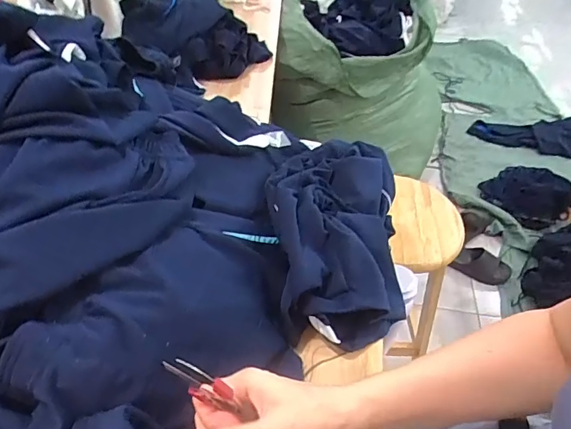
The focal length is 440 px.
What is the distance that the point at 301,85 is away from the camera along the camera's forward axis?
1444mm

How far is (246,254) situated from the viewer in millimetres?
517

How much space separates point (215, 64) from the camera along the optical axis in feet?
3.371

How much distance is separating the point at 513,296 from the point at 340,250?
1202mm

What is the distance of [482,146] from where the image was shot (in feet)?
6.776

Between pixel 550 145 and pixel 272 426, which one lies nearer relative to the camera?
pixel 272 426

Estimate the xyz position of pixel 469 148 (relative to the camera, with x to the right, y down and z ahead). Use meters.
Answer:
(0.850, -0.305, 2.063)

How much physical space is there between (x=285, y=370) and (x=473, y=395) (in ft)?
0.717

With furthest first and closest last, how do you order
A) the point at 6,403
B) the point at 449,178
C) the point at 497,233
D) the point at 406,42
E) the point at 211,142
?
the point at 449,178, the point at 497,233, the point at 406,42, the point at 211,142, the point at 6,403

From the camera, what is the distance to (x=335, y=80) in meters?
1.423

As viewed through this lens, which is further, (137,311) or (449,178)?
(449,178)

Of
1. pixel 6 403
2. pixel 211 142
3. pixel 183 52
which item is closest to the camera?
pixel 6 403

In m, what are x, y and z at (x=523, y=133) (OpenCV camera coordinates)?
(1.093, -0.370, 2.055)

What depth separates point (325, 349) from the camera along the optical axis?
535 mm

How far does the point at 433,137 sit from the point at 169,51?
1304 mm

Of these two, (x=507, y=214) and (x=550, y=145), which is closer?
(x=507, y=214)

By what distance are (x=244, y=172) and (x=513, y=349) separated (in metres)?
0.388

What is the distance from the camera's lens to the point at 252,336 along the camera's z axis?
0.471 meters

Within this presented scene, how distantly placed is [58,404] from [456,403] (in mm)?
325

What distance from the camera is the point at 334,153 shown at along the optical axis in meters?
0.664

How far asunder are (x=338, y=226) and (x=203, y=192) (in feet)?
0.572

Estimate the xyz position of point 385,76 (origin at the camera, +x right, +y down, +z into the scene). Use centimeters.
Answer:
(32.5, -45.0, 143.9)

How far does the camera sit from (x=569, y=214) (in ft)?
5.664
